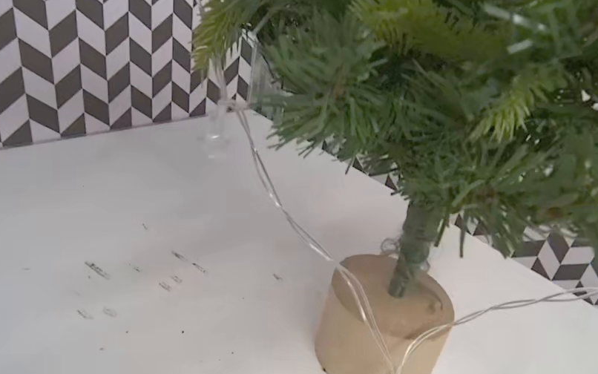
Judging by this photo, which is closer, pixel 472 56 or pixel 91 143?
pixel 472 56

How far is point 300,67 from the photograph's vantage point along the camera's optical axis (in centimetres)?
18.9

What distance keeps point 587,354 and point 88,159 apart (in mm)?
450

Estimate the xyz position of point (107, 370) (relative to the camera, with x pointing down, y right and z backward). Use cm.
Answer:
(9.5, -10.4, -26.2)

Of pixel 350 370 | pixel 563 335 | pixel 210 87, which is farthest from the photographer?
pixel 210 87

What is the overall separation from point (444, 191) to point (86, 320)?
0.220 meters

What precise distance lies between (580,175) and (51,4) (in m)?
0.428

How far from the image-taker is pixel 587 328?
0.413 meters

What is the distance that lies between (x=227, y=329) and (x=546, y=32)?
232 millimetres

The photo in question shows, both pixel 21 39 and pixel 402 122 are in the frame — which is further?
pixel 21 39

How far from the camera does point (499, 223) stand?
18.5 centimetres

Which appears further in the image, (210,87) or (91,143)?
(210,87)

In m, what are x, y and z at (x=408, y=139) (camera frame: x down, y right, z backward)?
(-0.015, 0.041, -0.188)

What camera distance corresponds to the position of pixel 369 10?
0.567ft

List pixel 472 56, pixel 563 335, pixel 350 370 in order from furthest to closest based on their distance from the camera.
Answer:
pixel 563 335 > pixel 350 370 > pixel 472 56

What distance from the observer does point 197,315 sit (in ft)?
1.037

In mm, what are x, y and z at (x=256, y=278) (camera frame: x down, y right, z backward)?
(65, -31, -362)

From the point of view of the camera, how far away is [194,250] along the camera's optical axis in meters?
0.374

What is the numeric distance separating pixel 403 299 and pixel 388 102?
0.143 meters

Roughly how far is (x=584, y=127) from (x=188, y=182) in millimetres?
353

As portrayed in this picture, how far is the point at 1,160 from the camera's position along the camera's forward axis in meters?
0.422

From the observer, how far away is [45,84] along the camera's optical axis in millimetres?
462

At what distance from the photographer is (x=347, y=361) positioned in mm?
285
